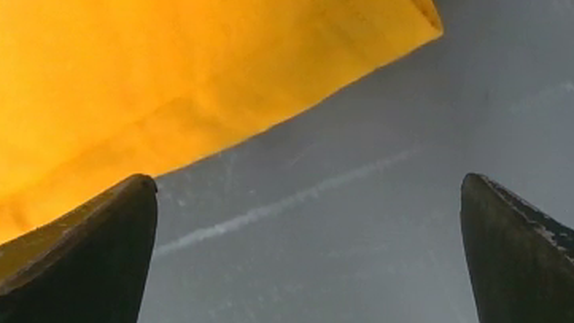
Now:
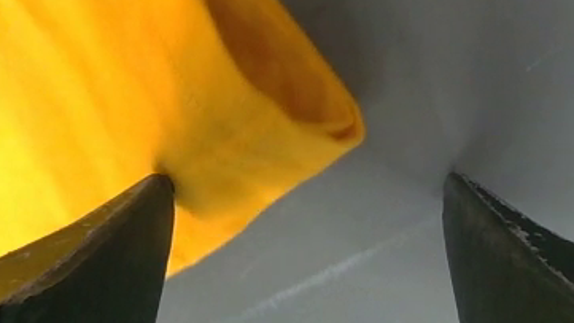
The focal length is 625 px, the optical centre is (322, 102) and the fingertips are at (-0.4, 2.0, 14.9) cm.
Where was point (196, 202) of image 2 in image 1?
[286, 70]
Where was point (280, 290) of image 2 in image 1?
[323, 180]
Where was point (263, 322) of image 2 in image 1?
[301, 210]
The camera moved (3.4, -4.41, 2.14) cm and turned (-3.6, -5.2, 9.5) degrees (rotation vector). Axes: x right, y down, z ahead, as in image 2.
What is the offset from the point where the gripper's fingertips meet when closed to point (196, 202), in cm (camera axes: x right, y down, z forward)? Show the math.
Same point in image 1: (286, 70)
Lens distortion: small
With the camera's turn undone = (286, 70) rotated by (3.6, 5.2, -9.5) degrees = (334, 32)
Parallax in y = 32 - 202 = -170 px
Pixels from centre = 32 - 102 = -70 px
Depth = (focal length × move down - pixels from centre × move ahead) / parallax = (625 × (-4.41) - (-70) × 2.14) / (-170) = (-2756.25 - (-149.8)) / (-170) = -2606.45 / (-170) = 15.3 cm
Right of the camera = (x - centre x) × depth / focal length = (196 - 322) × 15.3 / 625 = -3.1 cm
Down from the camera = (y - centre y) × depth / focal length = (202 - 102) × 15.3 / 625 = 2.4 cm
From the fingertips = (right, down, depth) - fingertips = (-3.1, 2.4, 15.3) - (-0.4, 2.0, 14.9) = (-2.7, 0.4, 0.4) cm
Between the fingers? maybe
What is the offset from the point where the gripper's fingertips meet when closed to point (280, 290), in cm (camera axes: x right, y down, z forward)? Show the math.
Same point in image 1: (323, 180)
Lens distortion: small
With the camera's turn undone = (323, 180) rotated by (3.6, 5.2, -9.5) degrees = (389, 135)
Parallax in y = 135 - 290 = -155 px
Pixels from centre = 135 - 102 = 33 px
Depth = (focal length × move down - pixels from centre × move ahead) / parallax = (625 × (-4.41) - 33 × 2.14) / (-155) = (-2756.25 - 70.62) / (-155) = -2826.87 / (-155) = 18.2 cm
Right of the camera = (x - centre x) × depth / focal length = (280 - 322) × 18.2 / 625 = -1.2 cm
Down from the camera = (y - centre y) × depth / focal length = (290 - 102) × 18.2 / 625 = 5.5 cm
From the fingertips = (right, down, depth) - fingertips = (-1.2, 5.5, 18.2) - (-0.4, 2.0, 14.9) = (-0.8, 3.5, 3.3) cm
Between the fingers? no
